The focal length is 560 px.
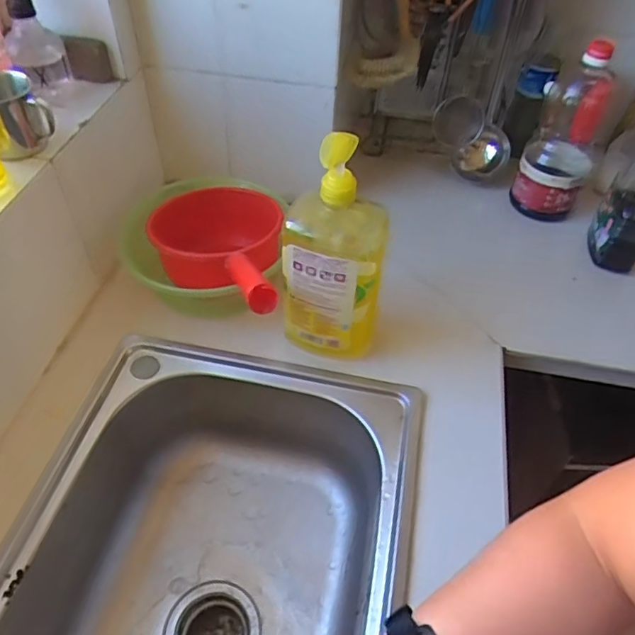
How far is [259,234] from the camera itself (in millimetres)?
794

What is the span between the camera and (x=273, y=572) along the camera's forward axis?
2.281 ft

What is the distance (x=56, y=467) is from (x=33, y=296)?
7.77 inches

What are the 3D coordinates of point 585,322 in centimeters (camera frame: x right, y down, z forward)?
(43.0, 0.9, 89.1)

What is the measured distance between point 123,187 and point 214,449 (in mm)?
382

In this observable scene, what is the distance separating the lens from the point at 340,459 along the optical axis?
2.445 ft

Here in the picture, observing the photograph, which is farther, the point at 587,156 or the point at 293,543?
the point at 587,156

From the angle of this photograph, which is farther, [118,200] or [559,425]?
[559,425]

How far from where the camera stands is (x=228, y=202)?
2.532ft

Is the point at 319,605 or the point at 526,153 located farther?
the point at 526,153

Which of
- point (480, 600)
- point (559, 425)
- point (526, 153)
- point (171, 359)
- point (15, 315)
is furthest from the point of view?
point (559, 425)

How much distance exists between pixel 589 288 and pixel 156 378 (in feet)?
2.11

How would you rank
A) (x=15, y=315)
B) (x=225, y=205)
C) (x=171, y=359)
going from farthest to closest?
(x=225, y=205), (x=171, y=359), (x=15, y=315)

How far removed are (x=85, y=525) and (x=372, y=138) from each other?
76.4 centimetres

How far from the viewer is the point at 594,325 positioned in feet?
2.91

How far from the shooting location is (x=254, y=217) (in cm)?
77.8

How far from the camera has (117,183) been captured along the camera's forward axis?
73.2 cm

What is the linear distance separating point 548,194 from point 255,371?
0.55 metres

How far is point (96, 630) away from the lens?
64.4 centimetres

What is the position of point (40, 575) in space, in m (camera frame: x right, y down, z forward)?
(-0.333, 0.310, 0.668)

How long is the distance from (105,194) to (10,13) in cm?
22.5

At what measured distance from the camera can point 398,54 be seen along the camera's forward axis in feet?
2.69

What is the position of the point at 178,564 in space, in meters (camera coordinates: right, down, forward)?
(-0.176, 0.314, 0.707)
